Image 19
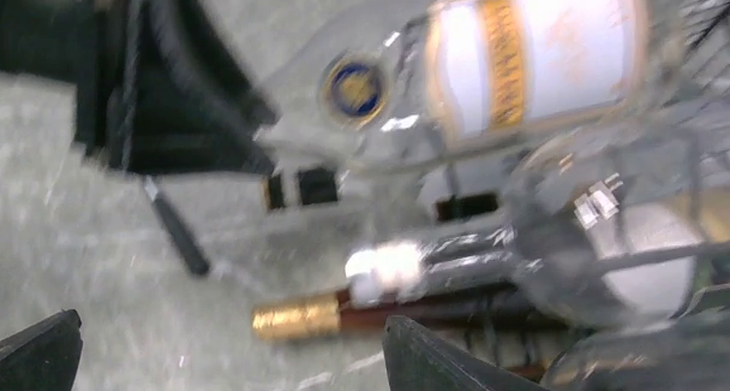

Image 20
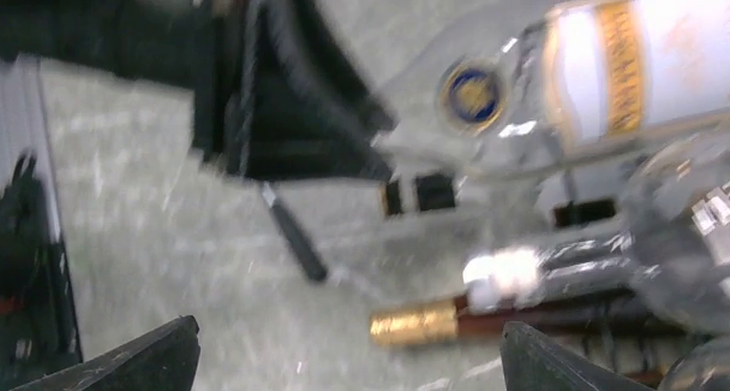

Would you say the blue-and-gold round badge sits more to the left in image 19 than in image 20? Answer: Yes.
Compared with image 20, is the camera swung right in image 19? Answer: Yes.
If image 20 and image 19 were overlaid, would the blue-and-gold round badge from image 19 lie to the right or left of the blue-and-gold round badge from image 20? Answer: Left.
